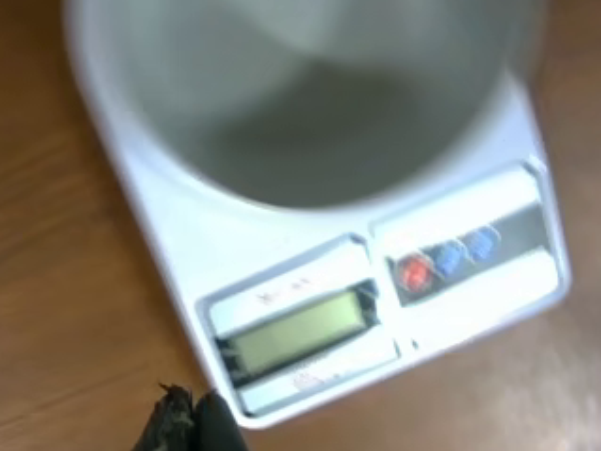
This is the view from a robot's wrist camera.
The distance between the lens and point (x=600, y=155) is 0.287 metres.
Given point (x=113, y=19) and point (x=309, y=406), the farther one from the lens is point (x=309, y=406).
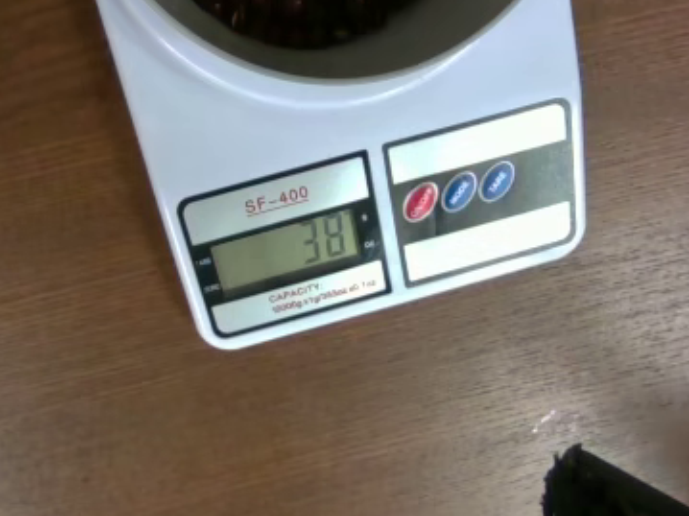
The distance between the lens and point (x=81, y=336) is 0.233 metres.
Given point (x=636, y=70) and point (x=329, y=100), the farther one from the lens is point (x=636, y=70).
